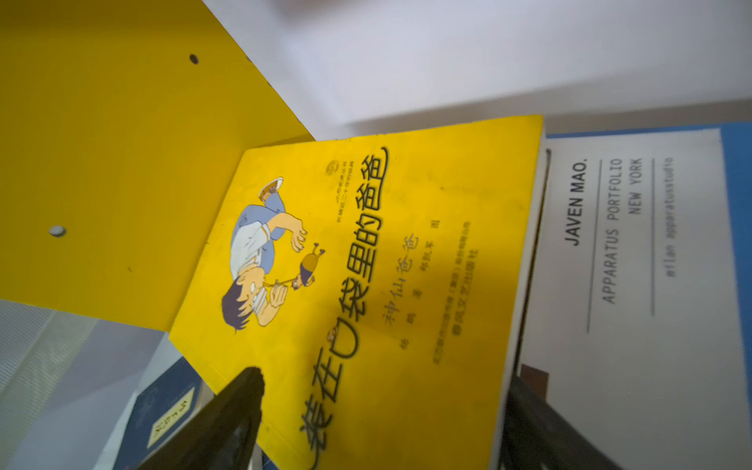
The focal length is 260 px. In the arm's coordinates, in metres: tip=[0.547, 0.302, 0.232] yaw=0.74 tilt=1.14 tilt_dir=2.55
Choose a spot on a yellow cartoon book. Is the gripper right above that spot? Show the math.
Yellow cartoon book: at (366, 244)
Where the gripper would land: (375, 380)
Offset right in the image ≈ 0.001 m
Offset up in the image ≈ 0.051 m
Image right, in the arm's axes = (cos(yaw), sin(yaw)) = (cos(0.74), sin(0.74)) = (0.738, 0.674)
Image up, in the arm's axes = (-sin(yaw), cos(yaw)) = (-0.674, 0.738)
Move = offset right × image right + offset up × image up = 0.001 × (0.738, 0.674) + 0.051 × (-0.674, 0.738) = (-0.034, 0.038) m
Target = tip + move = (0.547, 0.302) + (-0.034, 0.038) = (0.513, 0.340) m
Length of the move = √((-0.034)² + 0.038²) = 0.051 m
Lined up (within 0.02 m)? 0.051 ≥ 0.02, so no
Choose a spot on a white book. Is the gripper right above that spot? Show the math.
White book: at (634, 284)
Where the gripper would land: (375, 380)
Offset right in the image ≈ 0.096 m
Offset up in the image ≈ 0.027 m
Image right, in the arm's axes = (cos(yaw), sin(yaw)) = (cos(0.74), sin(0.74)) = (0.738, 0.674)
Image up, in the arm's axes = (-sin(yaw), cos(yaw)) = (-0.674, 0.738)
Move = offset right × image right + offset up × image up = 0.096 × (0.738, 0.674) + 0.027 × (-0.674, 0.738) = (0.053, 0.085) m
Target = tip + move = (0.547, 0.302) + (0.053, 0.085) = (0.600, 0.387) m
Length of the move = √(0.053² + 0.085²) = 0.100 m
Lined up (within 0.02 m)? 0.100 ≥ 0.02, so no
